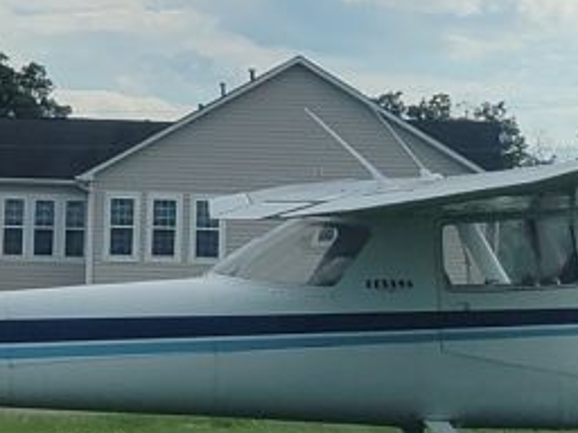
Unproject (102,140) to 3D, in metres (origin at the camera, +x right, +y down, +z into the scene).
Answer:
(-4.96, -2.01, 40.26)

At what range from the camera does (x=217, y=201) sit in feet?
41.3

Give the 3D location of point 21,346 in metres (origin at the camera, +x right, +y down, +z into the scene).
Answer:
(-1.81, 0.88, 10.16)

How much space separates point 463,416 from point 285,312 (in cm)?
146

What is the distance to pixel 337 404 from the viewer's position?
10.6 meters

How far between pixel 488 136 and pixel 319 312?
99.8 ft

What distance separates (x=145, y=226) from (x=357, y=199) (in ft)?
87.0

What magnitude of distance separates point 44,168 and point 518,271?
1140 inches

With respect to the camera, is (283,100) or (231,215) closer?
(231,215)

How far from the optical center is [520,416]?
10.6m

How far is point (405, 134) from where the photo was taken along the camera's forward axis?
3666 cm

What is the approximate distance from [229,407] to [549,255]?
99.4 inches

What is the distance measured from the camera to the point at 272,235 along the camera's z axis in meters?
11.0

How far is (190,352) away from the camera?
409 inches

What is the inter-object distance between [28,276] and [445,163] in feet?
35.2

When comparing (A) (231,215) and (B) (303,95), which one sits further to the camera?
(B) (303,95)

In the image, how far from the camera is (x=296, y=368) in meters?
10.5

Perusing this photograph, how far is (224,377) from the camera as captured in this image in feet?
34.2

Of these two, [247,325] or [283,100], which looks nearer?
[247,325]

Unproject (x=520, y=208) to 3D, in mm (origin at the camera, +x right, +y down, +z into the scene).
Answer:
(1641, -54, 10822)

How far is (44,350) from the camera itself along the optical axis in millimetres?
10200
